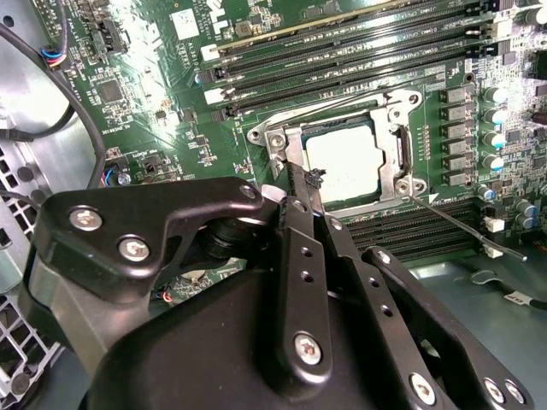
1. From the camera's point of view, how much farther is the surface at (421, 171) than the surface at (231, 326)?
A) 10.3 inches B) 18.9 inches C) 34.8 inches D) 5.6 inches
D)
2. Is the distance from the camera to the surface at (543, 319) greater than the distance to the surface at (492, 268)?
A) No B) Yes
A)
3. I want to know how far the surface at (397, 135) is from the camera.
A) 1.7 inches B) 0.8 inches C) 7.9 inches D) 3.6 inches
C)
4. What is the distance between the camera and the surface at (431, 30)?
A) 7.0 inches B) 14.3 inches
A)
